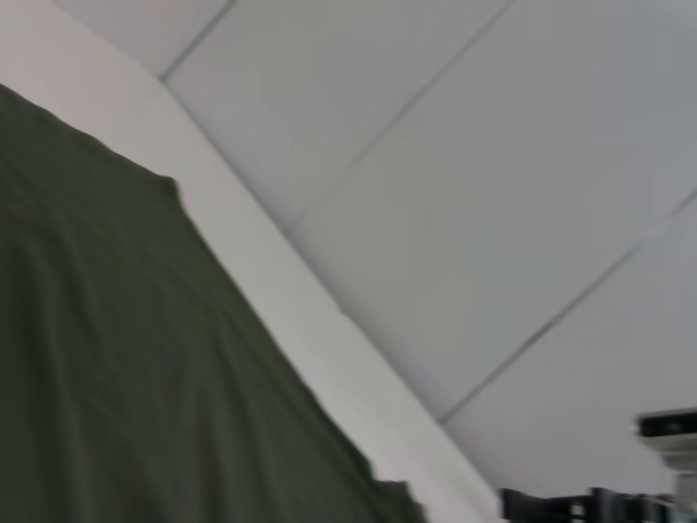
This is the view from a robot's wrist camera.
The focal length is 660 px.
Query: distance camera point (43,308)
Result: It's roughly 0.375 m from the lens.
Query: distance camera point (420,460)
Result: It's roughly 0.717 m from the lens.
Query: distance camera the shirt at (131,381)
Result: It's roughly 0.393 m from the lens.
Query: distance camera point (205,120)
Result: It's roughly 1.187 m from the lens.
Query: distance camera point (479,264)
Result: It's roughly 0.969 m from the lens.
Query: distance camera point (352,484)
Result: It's roughly 0.518 m from the lens.
